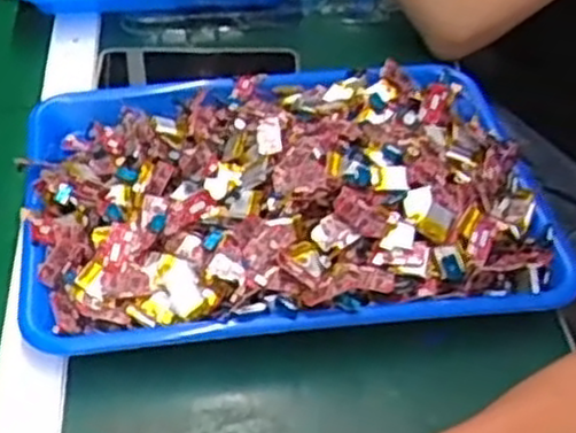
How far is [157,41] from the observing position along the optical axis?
768 mm

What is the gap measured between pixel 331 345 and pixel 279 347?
0.096 ft

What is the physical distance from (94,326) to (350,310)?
14.8 cm

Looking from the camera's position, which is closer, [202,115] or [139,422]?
[139,422]

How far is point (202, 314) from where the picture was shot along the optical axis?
496mm

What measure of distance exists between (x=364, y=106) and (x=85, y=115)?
203 mm

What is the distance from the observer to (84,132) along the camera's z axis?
0.636 meters

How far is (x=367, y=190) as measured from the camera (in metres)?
0.516

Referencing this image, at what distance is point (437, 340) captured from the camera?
0.500m

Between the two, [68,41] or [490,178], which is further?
[68,41]

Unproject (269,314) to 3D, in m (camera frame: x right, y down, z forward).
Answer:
(-0.011, 0.055, 0.492)

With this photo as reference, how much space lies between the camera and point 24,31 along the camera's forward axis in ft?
2.513

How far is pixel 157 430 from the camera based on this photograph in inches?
18.37

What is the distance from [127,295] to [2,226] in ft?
0.465

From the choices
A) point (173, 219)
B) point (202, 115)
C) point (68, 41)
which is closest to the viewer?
point (173, 219)

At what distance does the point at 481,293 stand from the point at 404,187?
76 millimetres

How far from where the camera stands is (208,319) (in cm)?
49.3

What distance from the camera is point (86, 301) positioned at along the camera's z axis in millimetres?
498

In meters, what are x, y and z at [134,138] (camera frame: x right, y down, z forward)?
(-0.103, -0.053, 0.584)

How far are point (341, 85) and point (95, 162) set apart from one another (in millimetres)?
189

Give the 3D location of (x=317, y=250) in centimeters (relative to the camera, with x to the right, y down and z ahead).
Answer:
(1.7, 2.0, 50.6)

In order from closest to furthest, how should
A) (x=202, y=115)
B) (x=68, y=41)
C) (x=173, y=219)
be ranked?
(x=173, y=219) < (x=202, y=115) < (x=68, y=41)

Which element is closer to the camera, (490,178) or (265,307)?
(265,307)
